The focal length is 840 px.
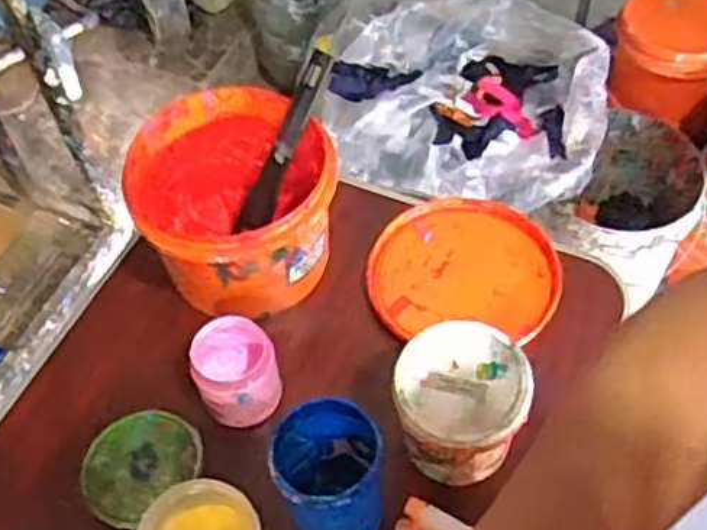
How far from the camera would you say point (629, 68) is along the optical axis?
4.901ft

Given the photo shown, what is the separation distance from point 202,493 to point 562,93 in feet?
3.71

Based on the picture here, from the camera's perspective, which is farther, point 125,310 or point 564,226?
point 564,226

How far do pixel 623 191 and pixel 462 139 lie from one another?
409mm

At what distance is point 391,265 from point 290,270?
0.451 ft

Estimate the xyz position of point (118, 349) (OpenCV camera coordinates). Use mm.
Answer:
(-272, 98, 979)

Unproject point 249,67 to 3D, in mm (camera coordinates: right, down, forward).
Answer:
(-255, -490, 2085)

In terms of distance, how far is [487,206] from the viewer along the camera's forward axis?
3.400 ft

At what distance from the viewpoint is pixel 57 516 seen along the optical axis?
2.911 feet

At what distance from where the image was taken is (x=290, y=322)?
1.00 metres

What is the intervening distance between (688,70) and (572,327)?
76.6 cm

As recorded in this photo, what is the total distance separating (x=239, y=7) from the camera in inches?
83.33

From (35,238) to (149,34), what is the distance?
0.59m

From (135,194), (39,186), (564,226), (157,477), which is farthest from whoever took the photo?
(39,186)

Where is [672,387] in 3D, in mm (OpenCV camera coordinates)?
(144, 55, 373)

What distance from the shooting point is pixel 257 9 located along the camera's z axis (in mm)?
1981

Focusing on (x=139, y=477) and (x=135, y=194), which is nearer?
(x=139, y=477)

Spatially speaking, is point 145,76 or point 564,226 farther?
point 145,76

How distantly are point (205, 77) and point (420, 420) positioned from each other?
1458mm

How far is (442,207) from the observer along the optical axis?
1038mm

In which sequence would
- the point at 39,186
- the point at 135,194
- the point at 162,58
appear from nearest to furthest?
the point at 135,194
the point at 39,186
the point at 162,58

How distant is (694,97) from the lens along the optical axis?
4.924 feet

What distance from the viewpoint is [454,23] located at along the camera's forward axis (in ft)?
5.28
